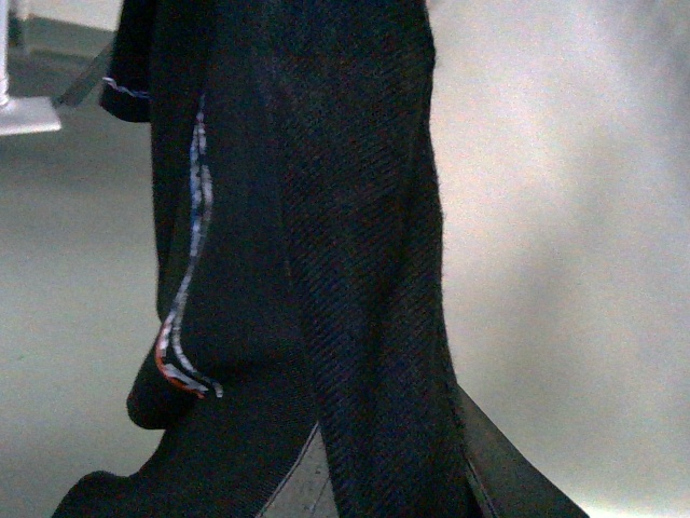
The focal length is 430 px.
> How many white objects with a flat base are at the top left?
One
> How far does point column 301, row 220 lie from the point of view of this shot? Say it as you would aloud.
six centimetres
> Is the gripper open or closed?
Can't tell, fabric hides it
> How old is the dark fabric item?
The photo doesn't show how old the fabric is.
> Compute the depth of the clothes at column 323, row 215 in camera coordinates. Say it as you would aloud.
six centimetres
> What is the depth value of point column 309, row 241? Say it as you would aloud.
six centimetres
